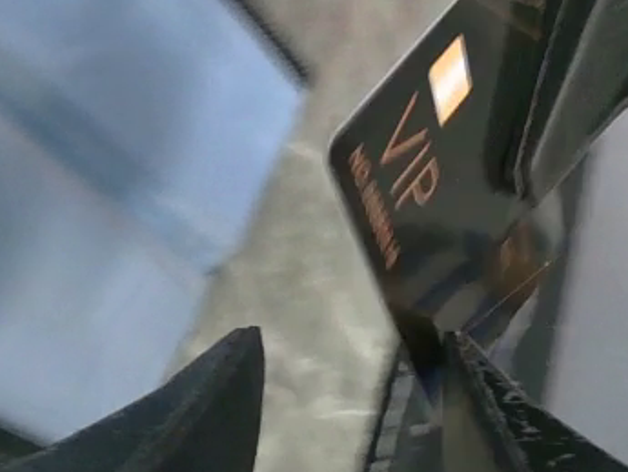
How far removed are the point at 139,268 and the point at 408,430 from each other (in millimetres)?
144

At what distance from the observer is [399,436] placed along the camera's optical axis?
1.034 feet

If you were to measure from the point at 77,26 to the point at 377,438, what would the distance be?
185 mm

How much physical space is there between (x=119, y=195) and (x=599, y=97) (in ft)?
0.44

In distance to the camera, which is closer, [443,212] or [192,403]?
[192,403]

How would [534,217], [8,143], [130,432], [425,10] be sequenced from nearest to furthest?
[130,432], [534,217], [8,143], [425,10]

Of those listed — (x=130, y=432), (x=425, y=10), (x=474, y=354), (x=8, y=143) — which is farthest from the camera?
(x=425, y=10)

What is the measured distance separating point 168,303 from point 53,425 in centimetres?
4.8

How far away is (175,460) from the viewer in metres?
0.09

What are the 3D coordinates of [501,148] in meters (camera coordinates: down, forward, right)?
(-0.016, 0.142, 0.034)

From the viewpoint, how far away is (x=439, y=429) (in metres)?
0.33

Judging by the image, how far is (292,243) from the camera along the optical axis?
27.7cm

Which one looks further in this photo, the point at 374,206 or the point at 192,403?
the point at 374,206

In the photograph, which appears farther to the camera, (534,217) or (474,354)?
(534,217)

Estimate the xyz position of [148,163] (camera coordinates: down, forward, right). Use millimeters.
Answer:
(-20, 224, -45)

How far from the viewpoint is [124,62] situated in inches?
8.61

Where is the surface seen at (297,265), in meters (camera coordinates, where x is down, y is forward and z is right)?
(0.010, 0.278, -0.005)

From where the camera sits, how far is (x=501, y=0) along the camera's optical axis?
0.14 m

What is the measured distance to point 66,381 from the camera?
0.21 metres

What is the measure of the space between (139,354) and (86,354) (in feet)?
0.06

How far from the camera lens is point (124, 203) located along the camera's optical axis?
8.84 inches

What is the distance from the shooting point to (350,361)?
297 millimetres

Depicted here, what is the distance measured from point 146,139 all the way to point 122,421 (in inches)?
5.36
